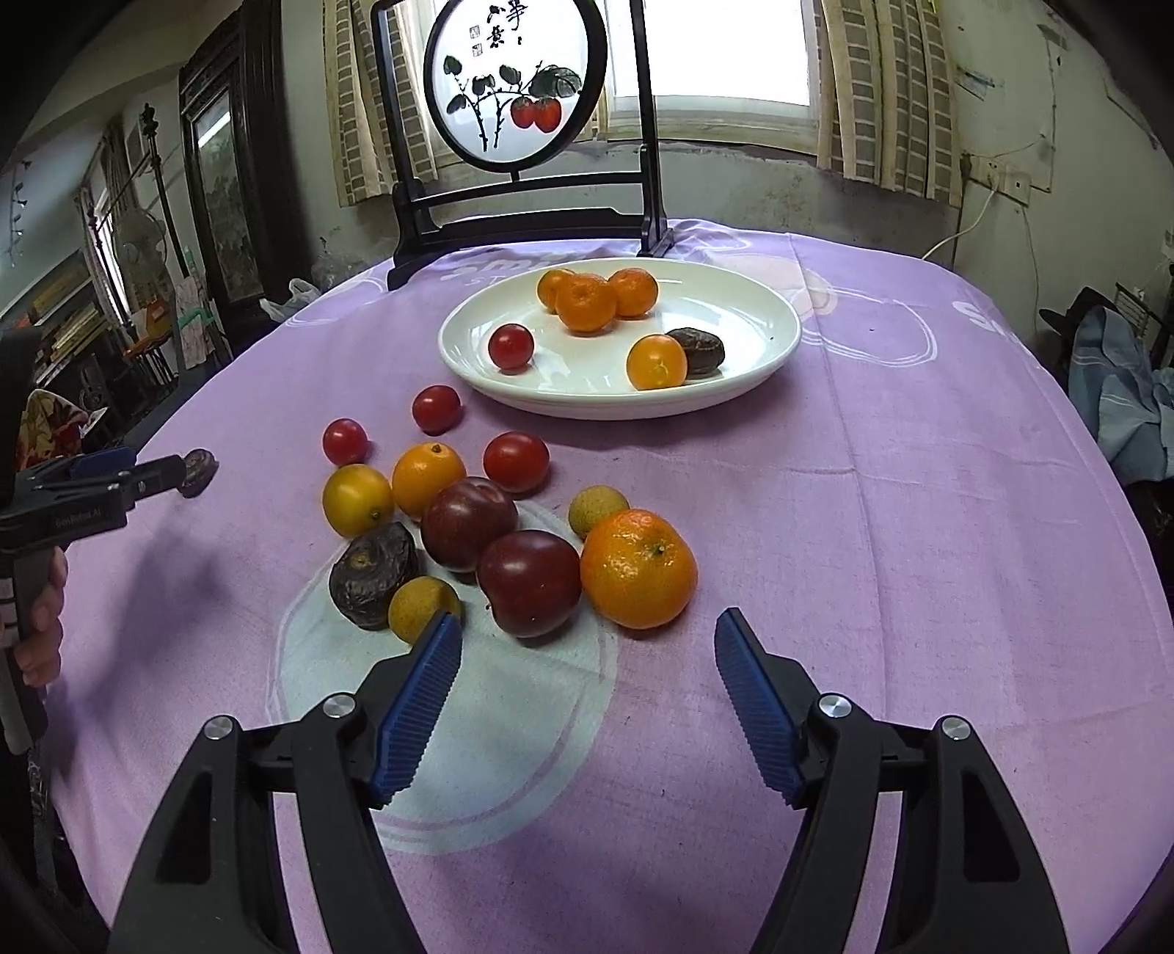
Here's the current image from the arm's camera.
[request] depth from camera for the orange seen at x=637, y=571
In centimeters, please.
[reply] 15 centimeters.
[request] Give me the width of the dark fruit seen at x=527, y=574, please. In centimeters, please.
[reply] I'd estimate 3 centimeters.
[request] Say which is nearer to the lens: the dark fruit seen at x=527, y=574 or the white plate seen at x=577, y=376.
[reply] The dark fruit is nearer the lens.
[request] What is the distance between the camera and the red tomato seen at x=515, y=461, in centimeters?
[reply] Roughly 21 centimeters.
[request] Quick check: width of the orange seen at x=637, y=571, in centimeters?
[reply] About 4 centimeters, judging by the image.
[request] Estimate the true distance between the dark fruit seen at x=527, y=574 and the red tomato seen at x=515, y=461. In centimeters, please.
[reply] It's about 7 centimeters.
